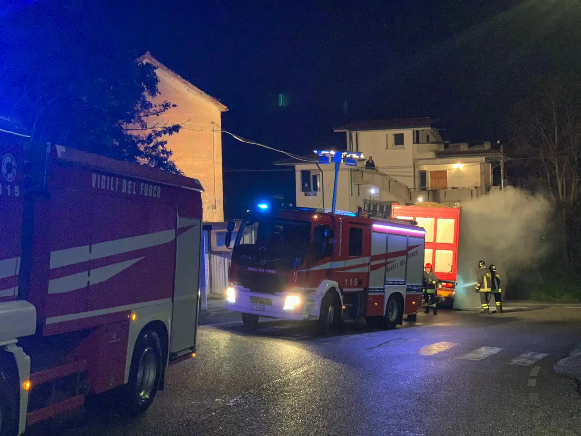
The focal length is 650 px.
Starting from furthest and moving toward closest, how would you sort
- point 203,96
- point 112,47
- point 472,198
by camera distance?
point 472,198 → point 203,96 → point 112,47

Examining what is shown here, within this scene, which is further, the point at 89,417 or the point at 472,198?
the point at 472,198

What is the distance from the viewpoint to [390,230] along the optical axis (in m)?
17.0

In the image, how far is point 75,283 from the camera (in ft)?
19.5

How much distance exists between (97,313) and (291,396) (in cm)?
288

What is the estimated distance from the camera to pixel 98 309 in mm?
6305

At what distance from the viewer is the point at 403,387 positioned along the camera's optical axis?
880 centimetres

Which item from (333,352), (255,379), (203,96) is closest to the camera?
(255,379)

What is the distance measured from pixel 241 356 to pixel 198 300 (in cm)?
236

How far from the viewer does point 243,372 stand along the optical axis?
9.52 metres

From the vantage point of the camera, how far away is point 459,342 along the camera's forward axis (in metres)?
13.4

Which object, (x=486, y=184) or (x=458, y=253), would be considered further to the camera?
(x=486, y=184)

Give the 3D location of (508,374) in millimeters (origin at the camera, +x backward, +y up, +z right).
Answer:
(-10078, -2406, 3358)

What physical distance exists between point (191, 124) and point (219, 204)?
14.1ft

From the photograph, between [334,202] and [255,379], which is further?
[334,202]

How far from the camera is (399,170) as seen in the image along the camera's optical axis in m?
47.8

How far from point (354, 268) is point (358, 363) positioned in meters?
4.78

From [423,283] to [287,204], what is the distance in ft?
21.6

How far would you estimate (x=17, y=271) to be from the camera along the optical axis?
5293 mm

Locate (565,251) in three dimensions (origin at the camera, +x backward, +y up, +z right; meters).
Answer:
(-41.38, -2.10, 17.42)

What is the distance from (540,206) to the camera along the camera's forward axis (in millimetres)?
44375

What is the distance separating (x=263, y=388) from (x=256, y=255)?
18.8ft

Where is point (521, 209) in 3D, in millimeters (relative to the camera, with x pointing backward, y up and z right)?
(-41969, 525, 14848)
